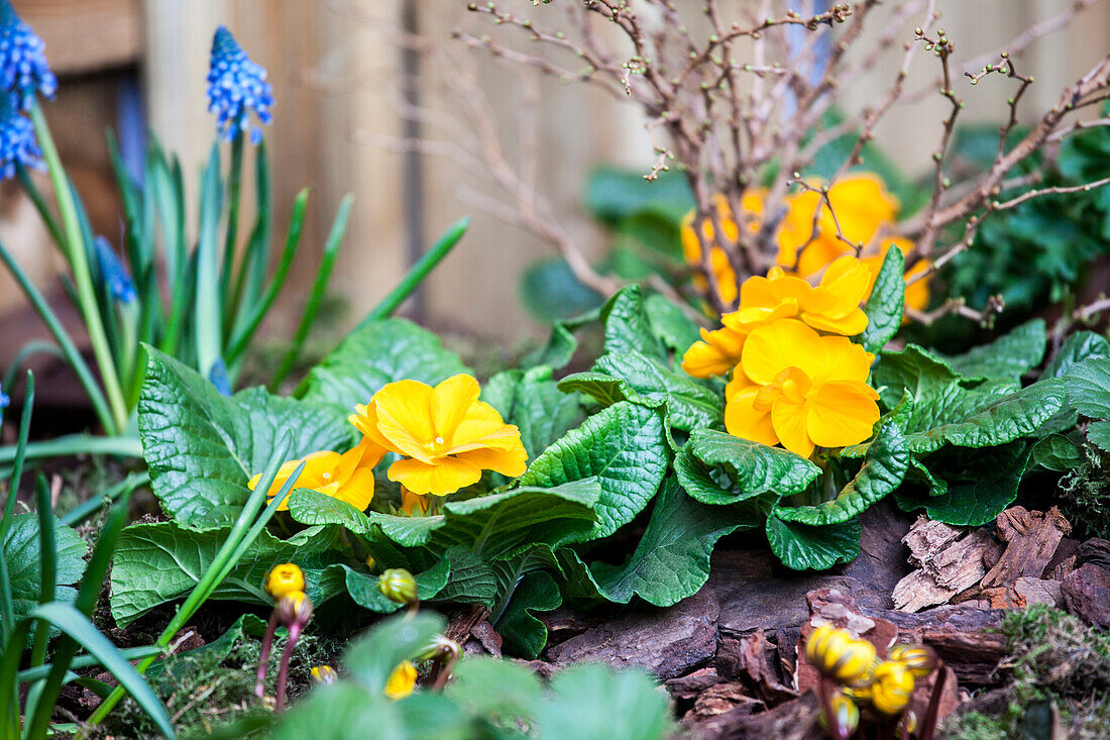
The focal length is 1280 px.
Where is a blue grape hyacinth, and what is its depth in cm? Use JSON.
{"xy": [235, 89], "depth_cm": 42.6}
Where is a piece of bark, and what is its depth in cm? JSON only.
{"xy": [648, 640], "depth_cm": 35.3}
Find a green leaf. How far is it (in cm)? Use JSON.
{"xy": [189, 558], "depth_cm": 35.5}
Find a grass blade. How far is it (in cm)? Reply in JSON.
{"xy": [317, 290], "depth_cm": 47.5}
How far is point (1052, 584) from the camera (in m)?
0.352
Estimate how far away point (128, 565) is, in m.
0.351
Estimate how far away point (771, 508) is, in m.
0.355
